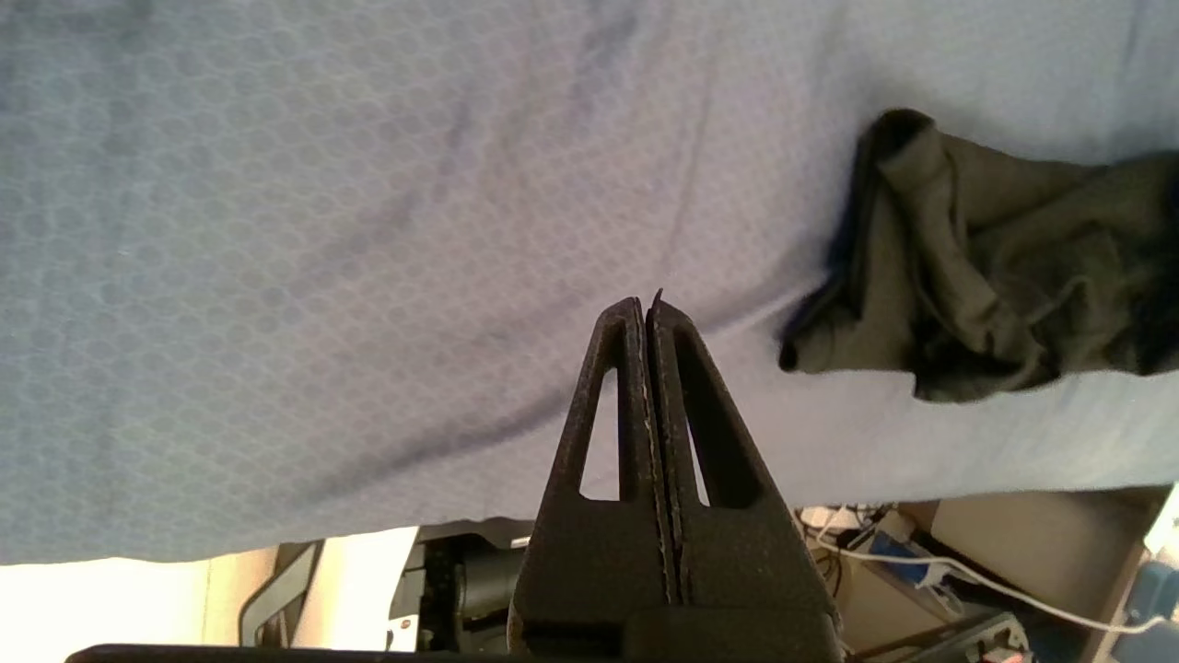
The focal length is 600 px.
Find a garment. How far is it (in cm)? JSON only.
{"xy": [988, 273], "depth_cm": 34.8}
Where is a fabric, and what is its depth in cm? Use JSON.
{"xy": [345, 194], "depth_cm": 19.1}
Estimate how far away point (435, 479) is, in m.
0.252
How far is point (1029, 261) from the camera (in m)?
0.365
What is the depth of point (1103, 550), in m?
0.978
